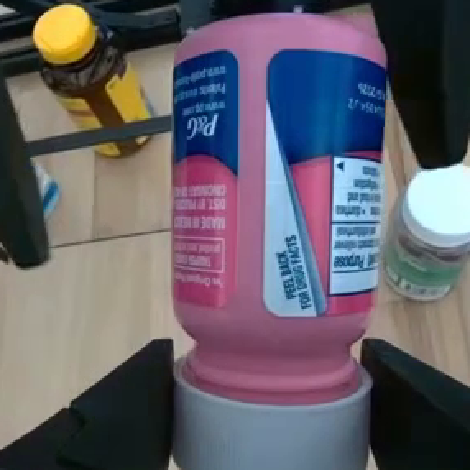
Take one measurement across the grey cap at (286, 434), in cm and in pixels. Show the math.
Real size ≈ 3.3 cm
Opposite edges: (175, 430), (367, 438)
Apparent size = sqrt((367 - 175)^2 + (438 - 430)^2) = 192 px
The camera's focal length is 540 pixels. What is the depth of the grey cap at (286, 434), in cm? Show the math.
Distance = focal length * real size / apparent size = 540 * 3.3 / 192 = 9.3 cm
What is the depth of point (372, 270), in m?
0.093
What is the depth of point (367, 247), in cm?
9.1
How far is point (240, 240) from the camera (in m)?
0.084
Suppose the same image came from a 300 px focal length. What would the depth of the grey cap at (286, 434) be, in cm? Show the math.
Distance = focal length * real size / apparent size = 300 * 3.3 / 192 = 5.2 cm
